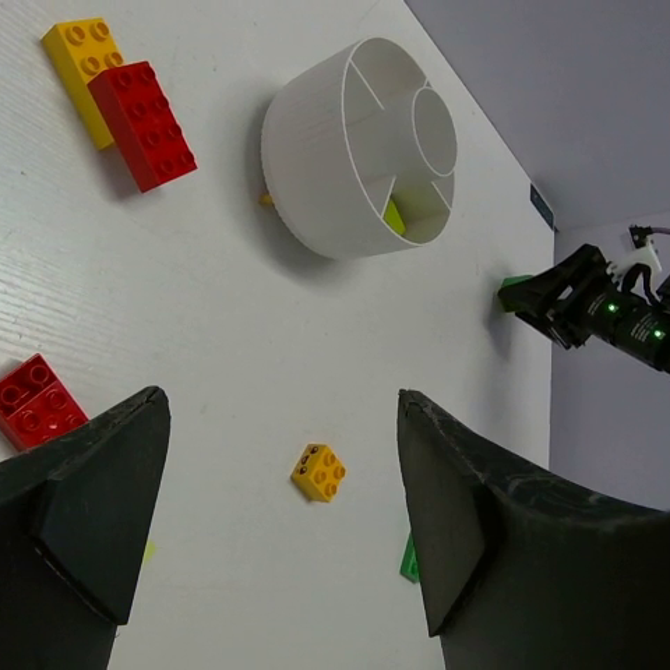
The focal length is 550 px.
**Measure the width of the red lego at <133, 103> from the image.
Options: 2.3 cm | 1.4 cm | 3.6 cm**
3.6 cm

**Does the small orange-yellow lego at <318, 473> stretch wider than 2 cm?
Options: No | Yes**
Yes

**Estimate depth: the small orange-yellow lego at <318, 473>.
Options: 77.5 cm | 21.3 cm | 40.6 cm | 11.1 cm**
40.6 cm

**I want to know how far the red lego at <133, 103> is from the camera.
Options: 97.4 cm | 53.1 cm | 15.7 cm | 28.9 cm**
28.9 cm

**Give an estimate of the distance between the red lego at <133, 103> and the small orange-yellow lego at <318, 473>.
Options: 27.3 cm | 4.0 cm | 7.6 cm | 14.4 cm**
27.3 cm

